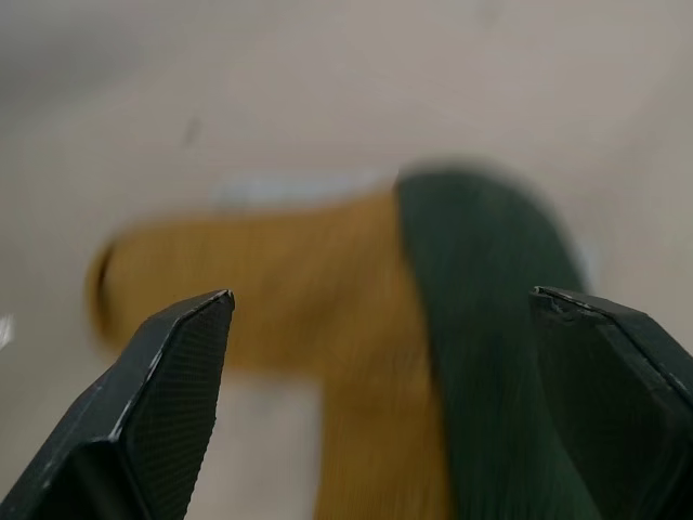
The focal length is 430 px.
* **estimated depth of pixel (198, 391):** 8 cm.
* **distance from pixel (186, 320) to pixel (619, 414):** 7 cm.
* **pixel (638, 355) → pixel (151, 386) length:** 7 cm.
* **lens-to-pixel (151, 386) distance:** 6 cm.
